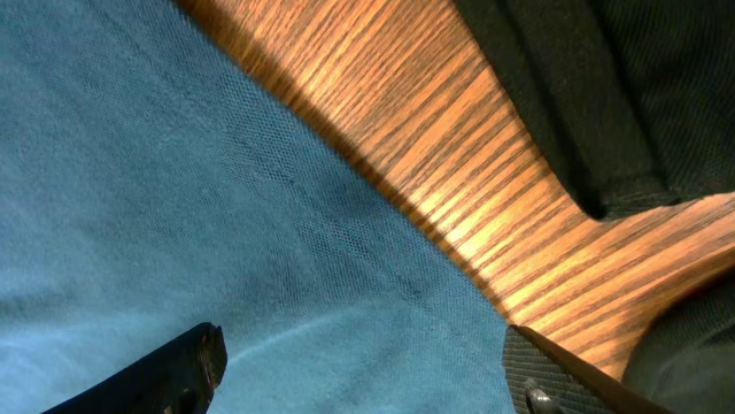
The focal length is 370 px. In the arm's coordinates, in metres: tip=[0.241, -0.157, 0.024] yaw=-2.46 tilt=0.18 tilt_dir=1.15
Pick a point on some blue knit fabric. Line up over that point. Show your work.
Blue knit fabric: at (190, 217)
Going straight down, the gripper lands at: (381, 258)
Offset right in the image ≈ -0.068 m
Offset up in the image ≈ 0.009 m
Image right, in the arm's axes = (cos(yaw), sin(yaw)) = (cos(-2.46), sin(-2.46)) = (-0.777, -0.630)
Image up, in the arm's axes = (-sin(yaw), cos(yaw)) = (0.630, -0.777)
Move = offset right × image right + offset up × image up = -0.068 × (-0.777, -0.630) + 0.009 × (0.630, -0.777) = (0.059, 0.036) m
New position = tip + move = (0.241, -0.157) + (0.059, 0.036) = (0.300, -0.121) m
Length of the move = √(0.059² + 0.036²) = 0.069 m
Lined up before the move (within 0.02 m)? 0.069 ≥ 0.02, so no
